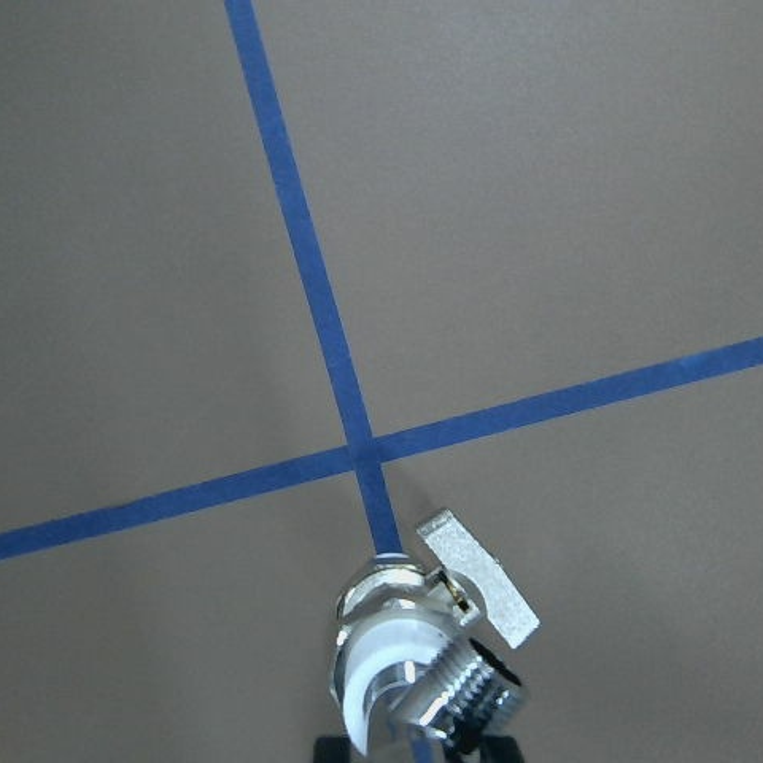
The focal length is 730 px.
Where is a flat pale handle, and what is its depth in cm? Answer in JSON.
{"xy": [479, 574], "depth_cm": 22.8}
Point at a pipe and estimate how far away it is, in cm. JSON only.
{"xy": [464, 697], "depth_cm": 15.5}
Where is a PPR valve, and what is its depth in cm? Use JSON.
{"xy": [380, 635], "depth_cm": 19.3}
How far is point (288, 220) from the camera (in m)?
0.280
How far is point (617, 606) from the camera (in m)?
0.276
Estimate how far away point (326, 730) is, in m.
0.281
